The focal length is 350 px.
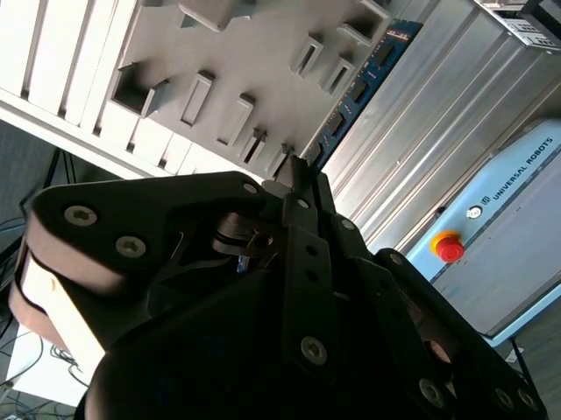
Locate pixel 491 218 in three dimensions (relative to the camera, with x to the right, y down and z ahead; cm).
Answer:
(24.6, 1.3, 39.9)

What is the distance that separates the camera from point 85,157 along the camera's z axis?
405 millimetres

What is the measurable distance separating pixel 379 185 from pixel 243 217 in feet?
1.101

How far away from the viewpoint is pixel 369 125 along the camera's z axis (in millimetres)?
382

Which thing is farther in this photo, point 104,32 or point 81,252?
point 104,32

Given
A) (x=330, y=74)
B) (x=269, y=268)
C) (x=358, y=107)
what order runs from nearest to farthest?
(x=269, y=268) < (x=358, y=107) < (x=330, y=74)

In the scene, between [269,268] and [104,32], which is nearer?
[269,268]

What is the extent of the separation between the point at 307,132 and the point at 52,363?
1902 mm

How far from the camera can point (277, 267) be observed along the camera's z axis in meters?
0.096

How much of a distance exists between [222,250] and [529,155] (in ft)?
1.236

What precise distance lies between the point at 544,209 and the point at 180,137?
0.430 m

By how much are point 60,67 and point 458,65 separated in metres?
0.410

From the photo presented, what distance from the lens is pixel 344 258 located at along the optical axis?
0.111 metres

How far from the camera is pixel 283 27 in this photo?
0.329 m

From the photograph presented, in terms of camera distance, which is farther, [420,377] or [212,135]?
[212,135]

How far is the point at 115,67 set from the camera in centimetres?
35.6

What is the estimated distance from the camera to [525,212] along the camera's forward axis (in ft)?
1.310

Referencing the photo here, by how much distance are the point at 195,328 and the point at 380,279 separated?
0.055m

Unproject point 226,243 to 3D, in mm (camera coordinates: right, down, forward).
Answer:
(-17, 12, 113)

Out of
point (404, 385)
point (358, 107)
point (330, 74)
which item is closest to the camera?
point (404, 385)

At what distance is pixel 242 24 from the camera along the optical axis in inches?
12.88

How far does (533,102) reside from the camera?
14.44 inches

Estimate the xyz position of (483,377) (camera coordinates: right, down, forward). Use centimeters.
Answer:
(5.0, 4.2, 8.5)
